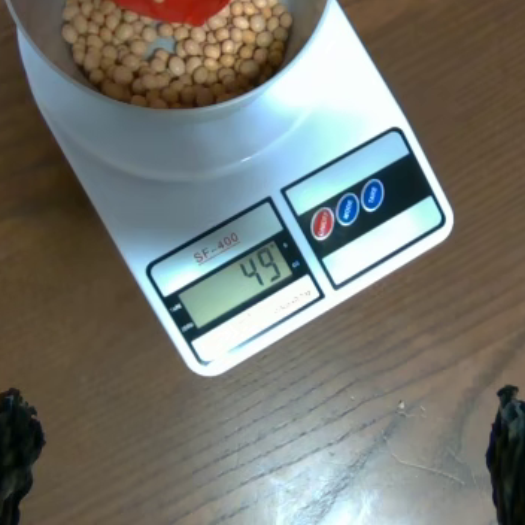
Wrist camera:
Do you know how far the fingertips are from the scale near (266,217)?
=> 5.7 in in a straight line.
